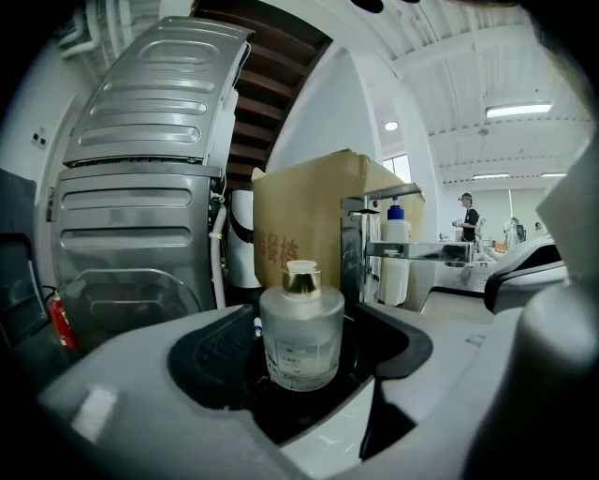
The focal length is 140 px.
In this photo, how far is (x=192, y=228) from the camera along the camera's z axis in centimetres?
29.0

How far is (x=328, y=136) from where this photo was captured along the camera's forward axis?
973 millimetres

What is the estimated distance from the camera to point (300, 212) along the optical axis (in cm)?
31.3

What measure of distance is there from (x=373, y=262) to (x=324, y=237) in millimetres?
117

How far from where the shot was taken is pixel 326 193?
0.260 metres

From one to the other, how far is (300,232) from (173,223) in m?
0.303

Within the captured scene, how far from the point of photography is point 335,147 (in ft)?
3.063

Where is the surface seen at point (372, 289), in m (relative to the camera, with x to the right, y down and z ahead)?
(0.094, 0.068, 0.170)

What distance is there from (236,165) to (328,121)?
4.277 feet

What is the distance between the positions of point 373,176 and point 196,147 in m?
0.426

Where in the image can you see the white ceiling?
(468, 55)

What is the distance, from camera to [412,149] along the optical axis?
3.651ft

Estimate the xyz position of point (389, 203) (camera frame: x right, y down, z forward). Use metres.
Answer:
(0.176, -0.068, 0.254)

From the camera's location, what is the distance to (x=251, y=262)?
98.4cm

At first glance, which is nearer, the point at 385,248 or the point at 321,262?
the point at 385,248

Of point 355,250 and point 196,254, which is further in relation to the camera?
point 196,254

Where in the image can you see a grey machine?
[140,187]

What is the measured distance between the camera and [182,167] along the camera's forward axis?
0.262m

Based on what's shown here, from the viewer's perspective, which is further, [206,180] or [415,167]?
[415,167]
